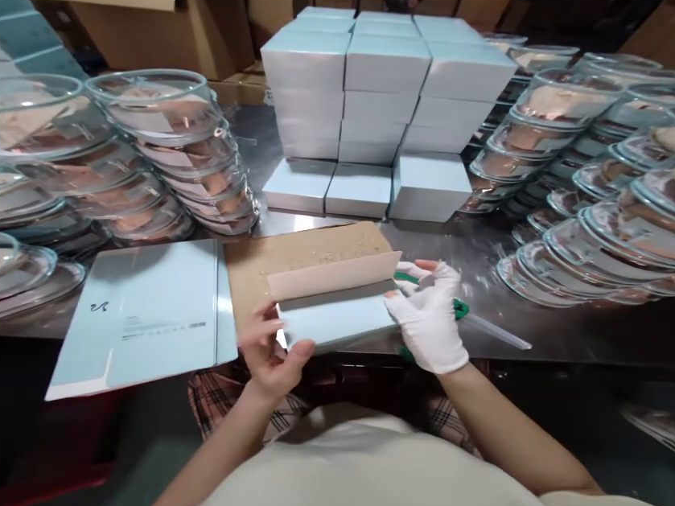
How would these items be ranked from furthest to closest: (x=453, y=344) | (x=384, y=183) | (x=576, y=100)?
(x=384, y=183), (x=576, y=100), (x=453, y=344)

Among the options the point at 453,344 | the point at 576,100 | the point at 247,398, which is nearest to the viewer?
the point at 453,344

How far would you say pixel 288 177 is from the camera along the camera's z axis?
0.591 metres

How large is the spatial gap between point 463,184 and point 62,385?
2.457ft

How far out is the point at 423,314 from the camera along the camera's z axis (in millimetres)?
252

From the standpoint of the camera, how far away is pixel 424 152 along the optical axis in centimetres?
55.8

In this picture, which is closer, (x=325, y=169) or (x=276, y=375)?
(x=276, y=375)

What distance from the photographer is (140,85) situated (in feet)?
1.058

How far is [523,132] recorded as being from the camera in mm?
447

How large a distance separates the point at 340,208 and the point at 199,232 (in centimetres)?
33.4

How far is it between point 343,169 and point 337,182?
6.7cm

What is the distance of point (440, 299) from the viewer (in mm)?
255

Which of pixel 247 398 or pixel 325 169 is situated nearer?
pixel 247 398

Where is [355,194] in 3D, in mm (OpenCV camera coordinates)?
(39, -170, 562)

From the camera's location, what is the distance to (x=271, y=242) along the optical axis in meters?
0.543

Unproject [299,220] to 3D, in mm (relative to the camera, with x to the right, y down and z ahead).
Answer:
(-451, -500, 2987)

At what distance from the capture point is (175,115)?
0.319 m

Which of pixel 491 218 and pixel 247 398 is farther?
pixel 491 218

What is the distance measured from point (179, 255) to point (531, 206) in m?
0.744

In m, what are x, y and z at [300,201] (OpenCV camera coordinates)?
(-0.084, -0.153, 0.574)

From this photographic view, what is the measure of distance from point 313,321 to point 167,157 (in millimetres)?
368

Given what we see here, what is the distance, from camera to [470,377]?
0.249 metres

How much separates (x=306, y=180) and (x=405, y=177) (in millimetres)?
223
